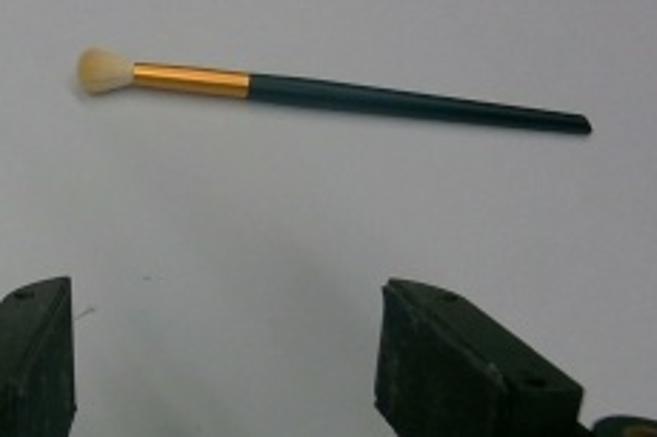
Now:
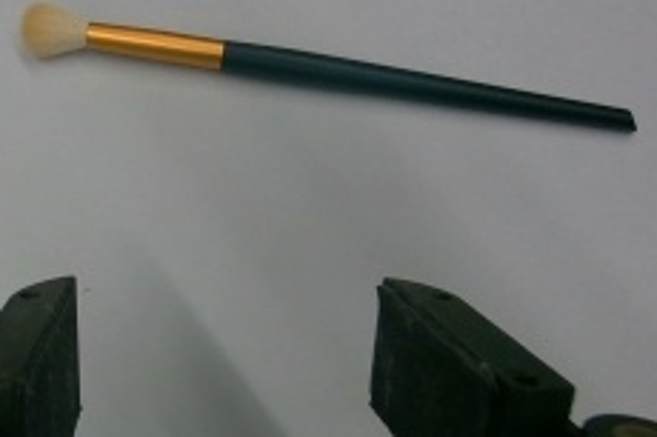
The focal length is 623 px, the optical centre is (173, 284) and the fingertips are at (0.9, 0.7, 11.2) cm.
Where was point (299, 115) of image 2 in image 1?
[316, 132]
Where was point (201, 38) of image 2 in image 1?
[229, 72]
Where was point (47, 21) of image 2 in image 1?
[99, 62]
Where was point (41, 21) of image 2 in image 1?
[95, 62]
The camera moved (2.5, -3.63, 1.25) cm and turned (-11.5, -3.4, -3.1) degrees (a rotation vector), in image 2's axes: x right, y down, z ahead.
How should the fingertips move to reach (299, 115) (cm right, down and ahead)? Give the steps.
Same point in image 1: (316, 132)
Lens distortion: small
Without the rotation = (316, 132) rotated by (11.5, 3.4, 3.1) degrees = (380, -3)
Disparity in y = -3 − 115 = -118 px
Pixels from centre = -3 − 284 = -287 px
Depth = (focal length × move down − pixels from centre × move ahead) ÷ disparity = (623 × (-3.63) − (-287) × 1.25) ÷ (-118) = (-2261.49 − (-358.75)) ÷ (-118) = -1902.74 ÷ (-118) = 16.1 cm
Right of the camera = (x − centre x) × depth ÷ focal length = (299 − 173) × 16.1 ÷ 623 = 3.3 cm
Down from the camera = (y − centre y) × depth ÷ focal length = (115 − 284) × 16.1 ÷ 623 = -4.4 cm
Offset = (right, down, depth) − fingertips = (3.3, -4.4, 16.1) − (0.9, 0.7, 11.2) = (2.4, -5.1, 4.9) cm
Between the fingers? no
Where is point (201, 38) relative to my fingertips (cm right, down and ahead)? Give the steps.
Same point in image 1: (229, 72)
Lens distortion: small
Without the rotation = (229, 72) rotated by (11.5, 3.4, 3.1) degrees = (290, -77)
Disparity in y = -77 − 38 = -115 px
Pixels from centre = -77 − 284 = -361 px
Depth = (focal length × move down − pixels from centre × move ahead) ÷ disparity = (623 × (-3.63) − (-361) × 1.25) ÷ (-115) = (-2261.49 − (-451.25)) ÷ (-115) = -1810.24 ÷ (-115) = 15.7 cm
Right of the camera = (x − centre x) × depth ÷ focal length = (201 − 173) × 15.7 ÷ 623 = 0.7 cm
Down from the camera = (y − centre y) × depth ÷ focal length = (38 − 284) × 15.7 ÷ 623 = -6.2 cm
Offset = (right, down, depth) − fingertips = (0.7, -6.2, 15.7) − (0.9, 0.7, 11.2) = (-0.2, -6.9, 4.5) cm
Between the fingers? no
